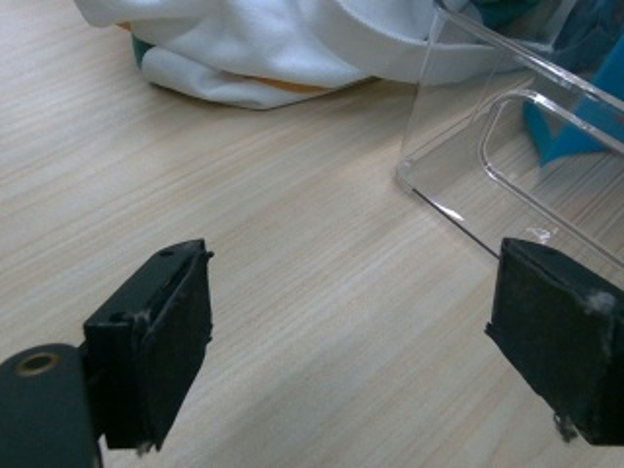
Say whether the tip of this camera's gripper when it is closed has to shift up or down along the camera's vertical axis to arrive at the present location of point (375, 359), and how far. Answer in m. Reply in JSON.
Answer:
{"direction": "down", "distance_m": 0.036}

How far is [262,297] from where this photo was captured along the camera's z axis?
158mm

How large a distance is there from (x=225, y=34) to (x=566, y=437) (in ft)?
0.670

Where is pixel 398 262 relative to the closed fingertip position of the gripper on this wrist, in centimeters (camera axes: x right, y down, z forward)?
(2.3, 0.4, 5.5)

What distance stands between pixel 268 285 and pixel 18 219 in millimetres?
108

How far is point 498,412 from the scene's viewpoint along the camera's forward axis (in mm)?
137

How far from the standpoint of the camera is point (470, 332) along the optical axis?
0.498 feet

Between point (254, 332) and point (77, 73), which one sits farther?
point (77, 73)

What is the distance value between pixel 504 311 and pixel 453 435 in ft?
0.204

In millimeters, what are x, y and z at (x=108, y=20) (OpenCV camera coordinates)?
(-87, -92, 182)

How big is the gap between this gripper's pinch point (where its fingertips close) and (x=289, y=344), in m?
0.051

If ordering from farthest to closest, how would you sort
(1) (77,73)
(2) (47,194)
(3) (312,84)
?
1. (1) (77,73)
2. (3) (312,84)
3. (2) (47,194)

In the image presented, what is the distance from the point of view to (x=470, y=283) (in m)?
0.163

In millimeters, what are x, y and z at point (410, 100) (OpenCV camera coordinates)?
(53, -72, 226)

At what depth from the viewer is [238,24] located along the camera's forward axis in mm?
186

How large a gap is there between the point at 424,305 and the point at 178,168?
12.2 cm

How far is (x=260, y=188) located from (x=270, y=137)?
0.032m

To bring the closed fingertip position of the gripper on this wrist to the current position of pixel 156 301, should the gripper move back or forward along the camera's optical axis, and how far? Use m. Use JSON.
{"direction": "back", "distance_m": 0.041}

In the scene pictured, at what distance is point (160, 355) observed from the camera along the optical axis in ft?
0.236

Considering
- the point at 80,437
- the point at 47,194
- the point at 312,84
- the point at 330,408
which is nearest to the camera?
the point at 80,437

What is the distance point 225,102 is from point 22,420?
182 millimetres

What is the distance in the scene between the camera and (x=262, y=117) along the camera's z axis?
214 mm

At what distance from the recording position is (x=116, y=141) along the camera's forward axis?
0.202 m

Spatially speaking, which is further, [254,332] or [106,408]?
[254,332]

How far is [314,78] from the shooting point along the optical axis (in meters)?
0.201

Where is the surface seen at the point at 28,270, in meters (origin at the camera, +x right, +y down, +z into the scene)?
(-0.108, 0.014, 0.162)

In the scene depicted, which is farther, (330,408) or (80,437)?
(330,408)
